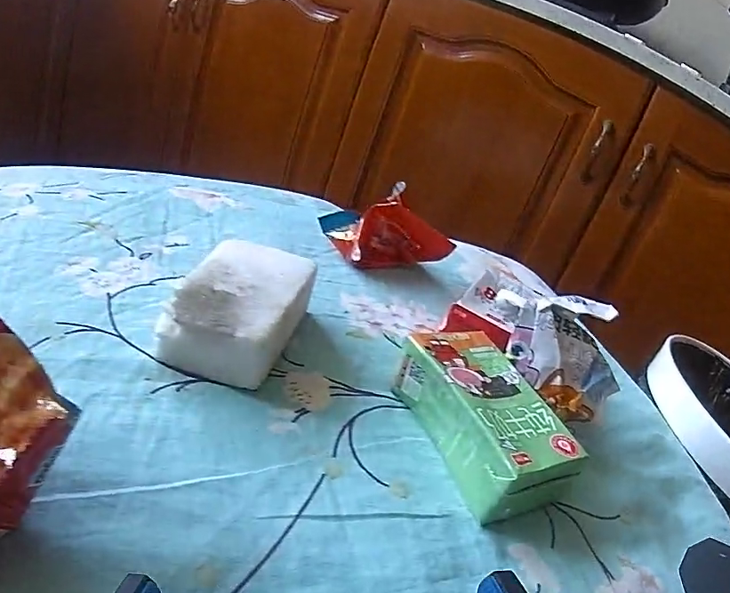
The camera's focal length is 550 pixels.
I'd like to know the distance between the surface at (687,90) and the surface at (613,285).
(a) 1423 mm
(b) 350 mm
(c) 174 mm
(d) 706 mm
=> (b)
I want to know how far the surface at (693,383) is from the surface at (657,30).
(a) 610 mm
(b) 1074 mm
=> (b)
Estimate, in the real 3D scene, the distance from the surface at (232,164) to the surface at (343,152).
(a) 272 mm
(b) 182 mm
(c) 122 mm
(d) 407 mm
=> (a)
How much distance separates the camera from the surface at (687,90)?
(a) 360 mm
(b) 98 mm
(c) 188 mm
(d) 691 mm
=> (d)
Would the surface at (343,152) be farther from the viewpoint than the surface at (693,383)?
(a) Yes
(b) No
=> (a)
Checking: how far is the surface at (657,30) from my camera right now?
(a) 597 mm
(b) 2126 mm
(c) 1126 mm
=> (c)
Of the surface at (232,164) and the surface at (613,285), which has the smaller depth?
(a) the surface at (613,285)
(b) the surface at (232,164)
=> (a)
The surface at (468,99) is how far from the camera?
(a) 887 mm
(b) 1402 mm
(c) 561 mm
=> (a)
